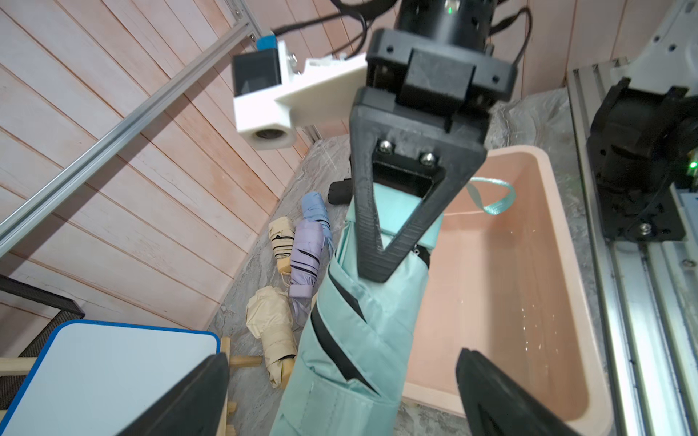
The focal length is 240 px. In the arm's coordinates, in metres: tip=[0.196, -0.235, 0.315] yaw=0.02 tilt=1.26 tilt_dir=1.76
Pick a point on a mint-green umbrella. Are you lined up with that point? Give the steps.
Mint-green umbrella: at (362, 340)
Where the gripper would land if lowered vertically: (382, 385)
Gap right in the picture ≈ -0.004 m
Gap up in the picture ≈ 0.016 m
Picture right, in the arm's axes = (cos(yaw), sin(yaw)) = (cos(0.02), sin(0.02)) = (1.000, 0.020)
Picture up, in the arm's axes = (-sin(yaw), cos(yaw)) = (-0.020, 1.000)
Move = gap right * picture right + gap up * picture up = -0.004 * (1.000, 0.020) + 0.016 * (-0.020, 1.000) = (-0.004, 0.016) m
Target = tip + move = (0.196, -0.235) + (-0.004, 0.016) = (0.192, -0.219) m
Length of the move = sqrt((-0.004)^2 + 0.016^2) = 0.016 m
Lined up (within 0.02 m)? 0.016 < 0.02, so yes
